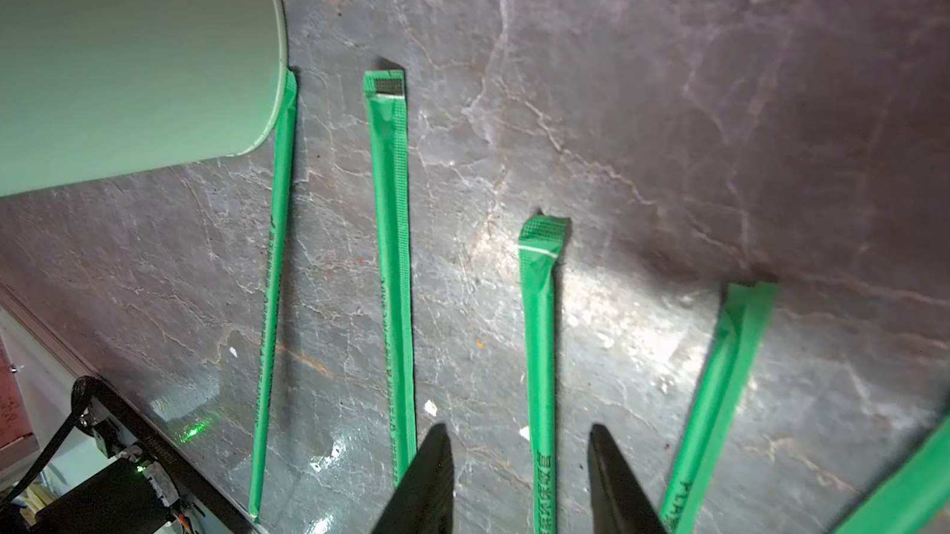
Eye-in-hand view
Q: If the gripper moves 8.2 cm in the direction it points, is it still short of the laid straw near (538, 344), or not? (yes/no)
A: No
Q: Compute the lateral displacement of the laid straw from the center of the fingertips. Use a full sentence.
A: Relative to the jaws, the side-to-side position of the laid straw is 0.4 cm right.
